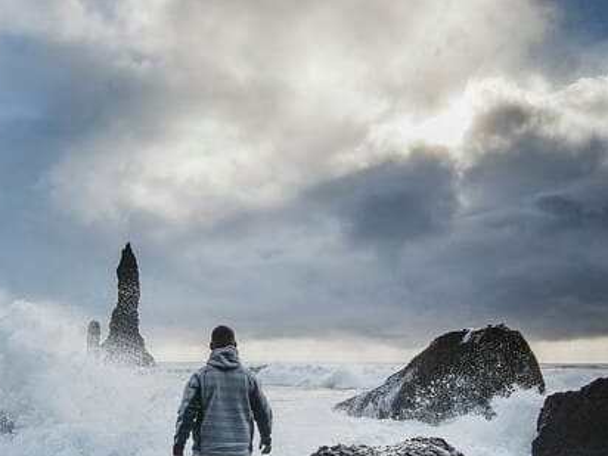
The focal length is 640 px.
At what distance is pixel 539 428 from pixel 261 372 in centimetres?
5547

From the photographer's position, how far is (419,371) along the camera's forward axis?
66.2 feet

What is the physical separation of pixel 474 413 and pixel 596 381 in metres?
5.62

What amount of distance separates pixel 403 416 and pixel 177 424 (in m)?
15.2

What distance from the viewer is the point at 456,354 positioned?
19747 millimetres

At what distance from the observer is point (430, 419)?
18781 millimetres

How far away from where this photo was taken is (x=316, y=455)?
10.1 metres

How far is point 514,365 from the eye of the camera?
19.4 metres

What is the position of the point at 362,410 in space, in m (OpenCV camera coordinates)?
(1.91, 6.39, 21.93)

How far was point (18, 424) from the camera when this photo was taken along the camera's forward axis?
42.8 ft

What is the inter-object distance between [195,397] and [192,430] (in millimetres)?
322

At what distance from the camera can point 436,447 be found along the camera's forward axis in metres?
9.55

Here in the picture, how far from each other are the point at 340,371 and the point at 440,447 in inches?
1967

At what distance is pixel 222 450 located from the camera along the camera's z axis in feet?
18.1

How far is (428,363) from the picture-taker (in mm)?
20126

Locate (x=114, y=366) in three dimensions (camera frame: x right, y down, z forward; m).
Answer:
(-5.04, 3.73, 16.20)

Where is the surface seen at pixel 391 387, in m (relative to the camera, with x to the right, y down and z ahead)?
(2.76, 5.31, 21.03)
